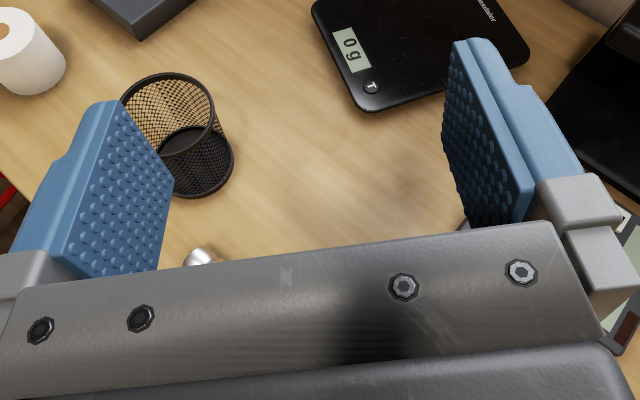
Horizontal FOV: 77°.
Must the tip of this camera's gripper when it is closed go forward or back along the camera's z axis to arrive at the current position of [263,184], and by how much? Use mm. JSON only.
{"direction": "forward", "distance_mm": 293}

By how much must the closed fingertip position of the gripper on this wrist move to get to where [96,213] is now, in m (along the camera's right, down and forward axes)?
(-0.046, 0.029, -0.029)

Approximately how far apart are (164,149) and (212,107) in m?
0.120

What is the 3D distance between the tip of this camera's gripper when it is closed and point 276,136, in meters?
0.319

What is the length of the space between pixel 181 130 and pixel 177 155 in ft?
0.387

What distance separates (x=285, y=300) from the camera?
0.065 metres

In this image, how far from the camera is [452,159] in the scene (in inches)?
4.88

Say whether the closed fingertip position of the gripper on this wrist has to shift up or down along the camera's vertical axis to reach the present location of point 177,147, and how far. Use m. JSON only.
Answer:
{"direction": "up", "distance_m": 0.030}

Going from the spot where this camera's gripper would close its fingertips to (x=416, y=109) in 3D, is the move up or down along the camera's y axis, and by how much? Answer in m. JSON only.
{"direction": "up", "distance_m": 0.077}

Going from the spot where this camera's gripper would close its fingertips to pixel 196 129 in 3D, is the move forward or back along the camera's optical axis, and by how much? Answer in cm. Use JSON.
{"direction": "forward", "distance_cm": 30.9}

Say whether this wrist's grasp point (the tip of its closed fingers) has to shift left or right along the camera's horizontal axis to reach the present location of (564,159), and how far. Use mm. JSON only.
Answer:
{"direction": "right", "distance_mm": 57}

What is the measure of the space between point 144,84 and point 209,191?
11.5cm

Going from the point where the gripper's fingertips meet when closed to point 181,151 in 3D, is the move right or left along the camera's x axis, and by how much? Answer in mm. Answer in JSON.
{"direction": "left", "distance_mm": 102}

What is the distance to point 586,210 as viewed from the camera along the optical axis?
0.235 ft

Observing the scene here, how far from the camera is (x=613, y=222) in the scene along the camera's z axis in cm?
7.1

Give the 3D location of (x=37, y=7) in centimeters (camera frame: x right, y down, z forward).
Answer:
(-34.7, -23.7, 49.8)

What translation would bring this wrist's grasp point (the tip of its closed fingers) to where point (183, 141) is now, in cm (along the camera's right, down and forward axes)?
(-13.8, -3.7, 30.5)

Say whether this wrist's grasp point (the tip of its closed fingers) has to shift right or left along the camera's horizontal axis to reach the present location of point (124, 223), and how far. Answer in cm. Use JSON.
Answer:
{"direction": "left", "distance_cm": 4.5}

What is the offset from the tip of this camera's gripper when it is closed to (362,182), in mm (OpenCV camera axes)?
(53, 7, 296)

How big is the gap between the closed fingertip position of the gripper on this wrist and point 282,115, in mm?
332
